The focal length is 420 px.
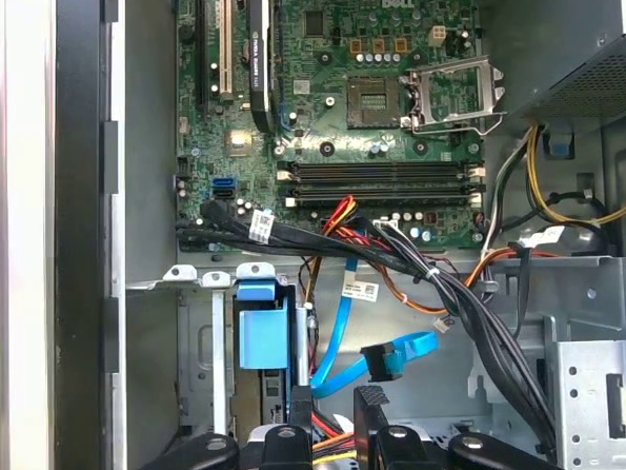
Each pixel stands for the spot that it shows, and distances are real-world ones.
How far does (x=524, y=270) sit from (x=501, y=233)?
8.8 cm

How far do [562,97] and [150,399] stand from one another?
331 mm

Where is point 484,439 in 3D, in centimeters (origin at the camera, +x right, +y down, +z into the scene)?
(4.6, 5.5, 11.0)

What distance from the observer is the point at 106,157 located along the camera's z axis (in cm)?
17.7

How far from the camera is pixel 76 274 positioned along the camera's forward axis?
17.0cm

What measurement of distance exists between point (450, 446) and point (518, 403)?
13.2 cm

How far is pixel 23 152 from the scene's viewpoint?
34.8 centimetres

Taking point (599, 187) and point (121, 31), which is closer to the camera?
point (121, 31)

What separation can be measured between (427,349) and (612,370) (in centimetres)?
8.5

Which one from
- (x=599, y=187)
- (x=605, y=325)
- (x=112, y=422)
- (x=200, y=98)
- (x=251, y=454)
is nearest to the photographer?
(x=251, y=454)

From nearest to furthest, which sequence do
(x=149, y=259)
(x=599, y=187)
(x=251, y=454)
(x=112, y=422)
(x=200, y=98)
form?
1. (x=251, y=454)
2. (x=112, y=422)
3. (x=149, y=259)
4. (x=200, y=98)
5. (x=599, y=187)

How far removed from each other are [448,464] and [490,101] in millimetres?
279

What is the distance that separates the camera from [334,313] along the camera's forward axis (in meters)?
0.34

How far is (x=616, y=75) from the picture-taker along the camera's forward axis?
245mm

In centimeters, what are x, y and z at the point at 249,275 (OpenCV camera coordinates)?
(-2.8, 1.8, 18.7)

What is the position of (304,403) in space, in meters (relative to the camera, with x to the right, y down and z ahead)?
(-0.003, 0.058, 0.144)

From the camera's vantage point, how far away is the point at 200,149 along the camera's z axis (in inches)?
13.13

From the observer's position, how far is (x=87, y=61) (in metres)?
0.18

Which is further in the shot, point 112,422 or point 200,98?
point 200,98

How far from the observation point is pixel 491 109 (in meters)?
0.32

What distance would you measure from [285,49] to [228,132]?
83 millimetres

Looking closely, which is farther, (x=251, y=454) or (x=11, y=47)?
(x=11, y=47)

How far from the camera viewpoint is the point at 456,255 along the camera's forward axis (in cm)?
34.1
